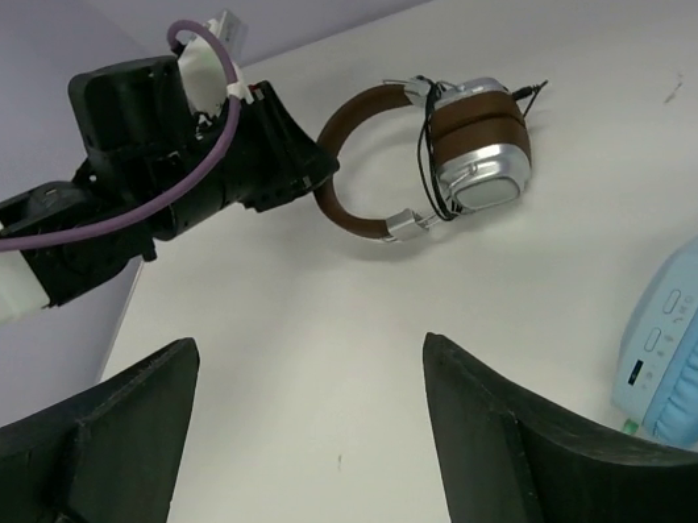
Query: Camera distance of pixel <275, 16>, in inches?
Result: 26.8in.
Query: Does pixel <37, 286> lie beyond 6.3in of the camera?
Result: Yes.
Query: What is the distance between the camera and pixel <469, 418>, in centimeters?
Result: 10.3cm.
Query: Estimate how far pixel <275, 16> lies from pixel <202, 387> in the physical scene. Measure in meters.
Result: 0.477m.
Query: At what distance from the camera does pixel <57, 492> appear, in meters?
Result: 0.071m.
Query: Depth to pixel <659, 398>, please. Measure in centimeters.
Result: 25.8cm.
